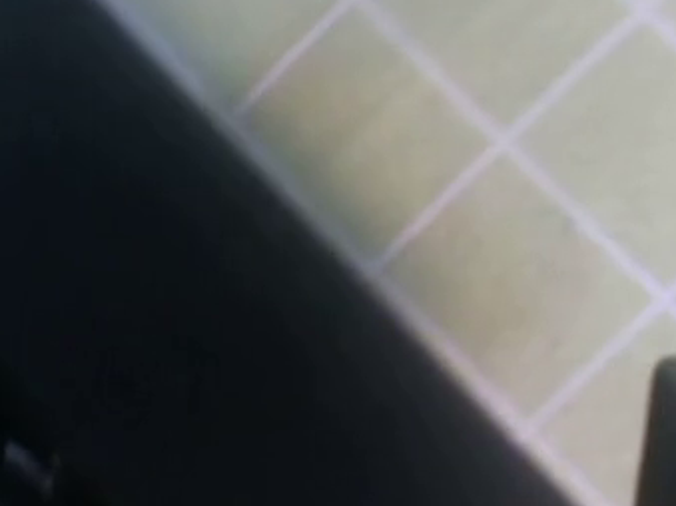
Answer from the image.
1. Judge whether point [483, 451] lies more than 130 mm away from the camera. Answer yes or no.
Yes.
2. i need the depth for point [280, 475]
Roughly 272 mm.
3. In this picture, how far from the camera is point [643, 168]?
Roughly 278 mm.
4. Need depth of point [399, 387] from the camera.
Roughly 270 mm.
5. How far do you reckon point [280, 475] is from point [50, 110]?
Roughly 103 mm.
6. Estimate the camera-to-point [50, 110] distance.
Roughly 290 mm.
